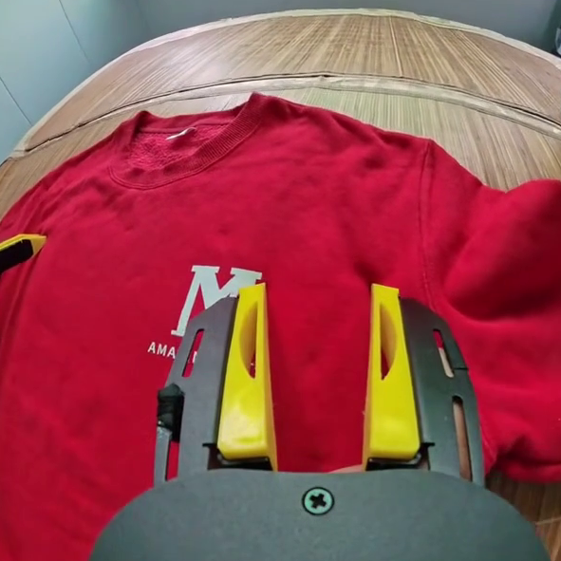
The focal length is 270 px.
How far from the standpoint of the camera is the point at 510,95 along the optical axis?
243mm

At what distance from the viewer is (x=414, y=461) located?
5.2 cm

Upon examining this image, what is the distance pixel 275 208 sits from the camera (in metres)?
0.183

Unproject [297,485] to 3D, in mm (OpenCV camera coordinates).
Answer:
(2, 41, 44)

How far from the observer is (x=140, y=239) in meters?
0.201

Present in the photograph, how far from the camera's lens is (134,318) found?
16.8cm

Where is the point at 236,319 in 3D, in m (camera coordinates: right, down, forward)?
(-0.017, 0.014, 0.099)

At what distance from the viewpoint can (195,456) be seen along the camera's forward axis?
58mm

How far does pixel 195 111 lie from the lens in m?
0.310

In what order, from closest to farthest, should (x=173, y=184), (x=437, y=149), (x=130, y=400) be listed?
1. (x=130, y=400)
2. (x=437, y=149)
3. (x=173, y=184)

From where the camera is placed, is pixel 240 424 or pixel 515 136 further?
pixel 515 136

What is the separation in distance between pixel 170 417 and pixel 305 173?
0.589 ft

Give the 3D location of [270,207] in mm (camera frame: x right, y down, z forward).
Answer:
(-8, -51, 185)

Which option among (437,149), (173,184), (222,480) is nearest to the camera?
(222,480)

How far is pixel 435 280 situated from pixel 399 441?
0.356 feet

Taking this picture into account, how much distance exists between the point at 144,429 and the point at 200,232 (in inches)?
5.27

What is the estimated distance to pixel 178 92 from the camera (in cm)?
36.3

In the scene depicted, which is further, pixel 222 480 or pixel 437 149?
pixel 437 149

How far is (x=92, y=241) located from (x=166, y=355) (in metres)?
0.149

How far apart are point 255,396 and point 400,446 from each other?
42mm

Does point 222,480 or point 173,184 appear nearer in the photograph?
point 222,480

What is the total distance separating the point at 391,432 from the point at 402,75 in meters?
0.417

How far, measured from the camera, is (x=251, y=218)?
0.603 ft
